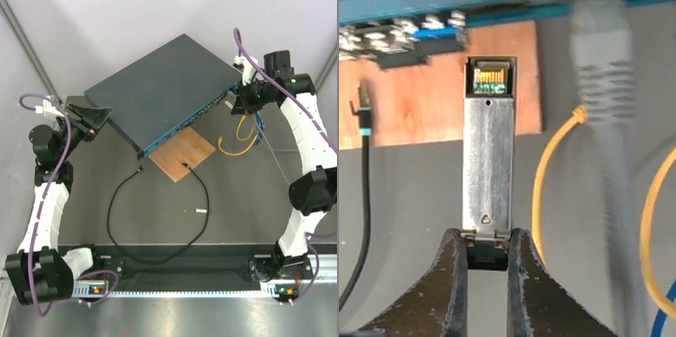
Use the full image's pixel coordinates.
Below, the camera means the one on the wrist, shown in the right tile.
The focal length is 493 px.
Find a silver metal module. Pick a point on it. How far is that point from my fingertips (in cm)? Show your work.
Where the fingertips would meet: at (493, 238), depth ≈ 14.9 cm
Silver metal module: at (488, 135), depth ≈ 13.0 cm
Forward = object depth − fingertip depth = 13.0 − 14.9 = -1.9 cm
Right of the fingertips ≈ -0.1 cm
Down from the fingertips ≈ -3.0 cm
Distance = √(forward² + right² + down²) = √((-1.9)² + (-0.1)² + (-3.0)²) = 3.6 cm
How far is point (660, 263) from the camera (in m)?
0.39
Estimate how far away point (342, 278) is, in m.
0.44
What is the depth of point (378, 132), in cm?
41.1
